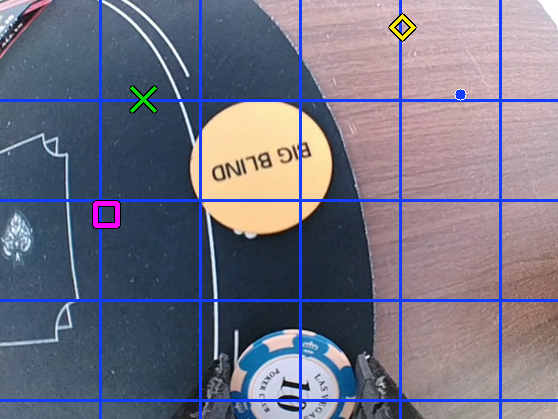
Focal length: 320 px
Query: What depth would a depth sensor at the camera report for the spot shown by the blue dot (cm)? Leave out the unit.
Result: 12.6
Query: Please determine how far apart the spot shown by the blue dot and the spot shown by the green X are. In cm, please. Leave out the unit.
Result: 14.0
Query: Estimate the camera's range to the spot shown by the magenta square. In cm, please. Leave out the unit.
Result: 10.6
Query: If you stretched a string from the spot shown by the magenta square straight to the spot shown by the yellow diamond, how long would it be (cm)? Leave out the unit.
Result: 15.7
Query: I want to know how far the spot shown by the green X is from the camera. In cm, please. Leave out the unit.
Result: 11.7
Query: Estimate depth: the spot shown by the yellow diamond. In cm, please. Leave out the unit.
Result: 13.4
